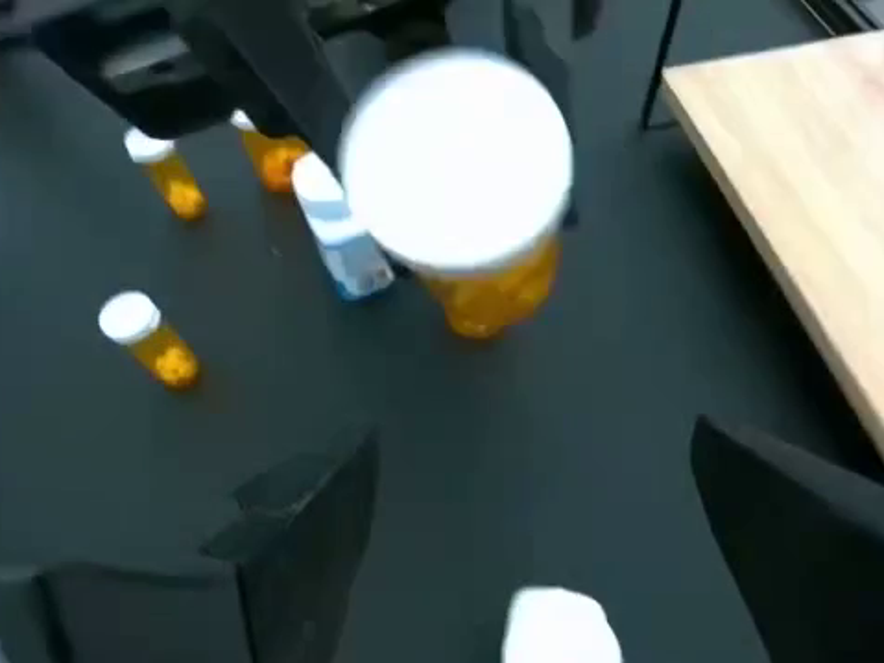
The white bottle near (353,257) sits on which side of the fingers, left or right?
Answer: left
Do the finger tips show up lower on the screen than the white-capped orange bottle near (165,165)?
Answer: yes
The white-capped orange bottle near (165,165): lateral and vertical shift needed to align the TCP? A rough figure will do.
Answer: left by 21 centimetres and up by 2 centimetres
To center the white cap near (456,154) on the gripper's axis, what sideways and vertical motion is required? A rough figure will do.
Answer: left by 1 centimetre and up by 5 centimetres
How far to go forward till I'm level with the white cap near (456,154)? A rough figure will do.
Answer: about 3 centimetres
